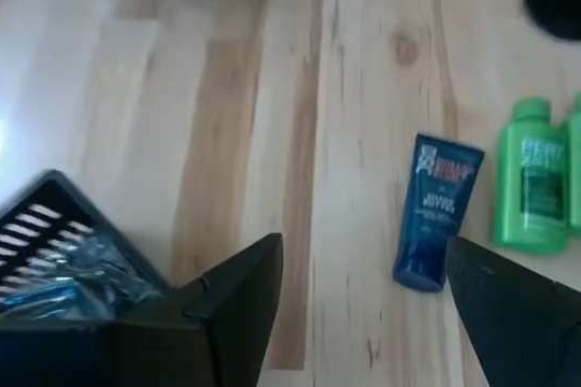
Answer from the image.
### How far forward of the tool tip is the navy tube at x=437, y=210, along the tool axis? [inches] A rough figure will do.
approximately 4 in

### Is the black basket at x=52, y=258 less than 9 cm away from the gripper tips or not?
no

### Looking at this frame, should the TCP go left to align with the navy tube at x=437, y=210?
no

